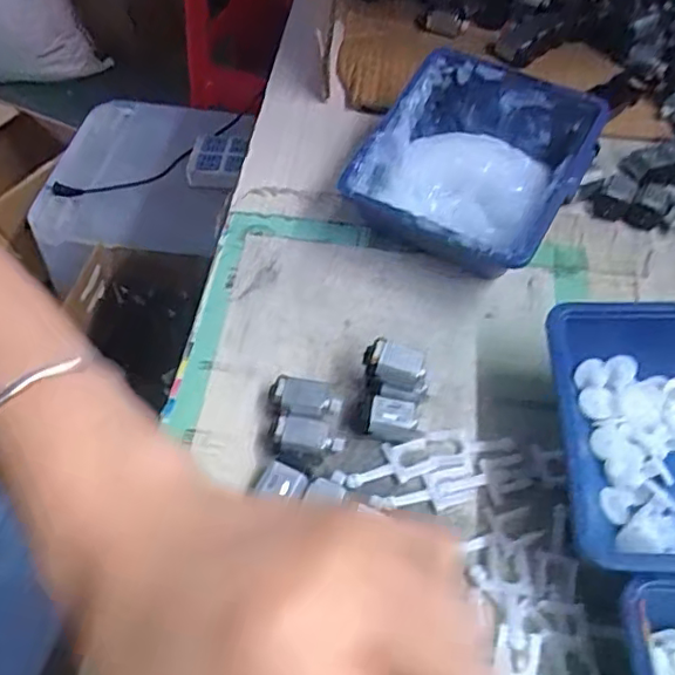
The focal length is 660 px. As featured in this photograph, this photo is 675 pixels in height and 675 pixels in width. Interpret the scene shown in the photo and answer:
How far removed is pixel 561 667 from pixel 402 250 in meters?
0.222

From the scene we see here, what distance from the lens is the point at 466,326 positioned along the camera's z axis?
35.1 cm

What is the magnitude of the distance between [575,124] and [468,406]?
183 mm

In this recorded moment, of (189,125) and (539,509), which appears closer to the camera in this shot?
(539,509)

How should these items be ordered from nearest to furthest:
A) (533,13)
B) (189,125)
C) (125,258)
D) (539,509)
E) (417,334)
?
(539,509) < (417,334) < (533,13) < (125,258) < (189,125)

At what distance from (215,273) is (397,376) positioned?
130mm

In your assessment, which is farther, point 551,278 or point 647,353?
point 551,278

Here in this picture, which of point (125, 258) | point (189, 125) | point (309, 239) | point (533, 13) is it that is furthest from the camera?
point (189, 125)

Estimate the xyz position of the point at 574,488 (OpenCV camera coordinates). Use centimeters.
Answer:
(10.5, 6.7, 29.2)

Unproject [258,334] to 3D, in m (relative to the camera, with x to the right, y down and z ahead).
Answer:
(-0.042, -0.002, 0.348)

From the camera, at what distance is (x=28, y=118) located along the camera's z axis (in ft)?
4.196

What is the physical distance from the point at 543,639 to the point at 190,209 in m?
0.836

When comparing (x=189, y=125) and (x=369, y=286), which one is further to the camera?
(x=189, y=125)

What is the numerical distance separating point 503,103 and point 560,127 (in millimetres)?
36

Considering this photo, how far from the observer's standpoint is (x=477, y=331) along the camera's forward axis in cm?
35.1

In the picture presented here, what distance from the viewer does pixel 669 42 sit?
0.482m

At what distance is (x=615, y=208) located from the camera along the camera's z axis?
0.398 m

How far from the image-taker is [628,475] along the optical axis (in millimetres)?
291

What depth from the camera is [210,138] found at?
3.358 ft

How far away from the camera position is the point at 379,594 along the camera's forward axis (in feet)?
0.508

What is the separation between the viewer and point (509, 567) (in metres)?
0.275

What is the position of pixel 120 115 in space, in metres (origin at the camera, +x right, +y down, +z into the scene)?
(-0.357, -0.365, 1.084)
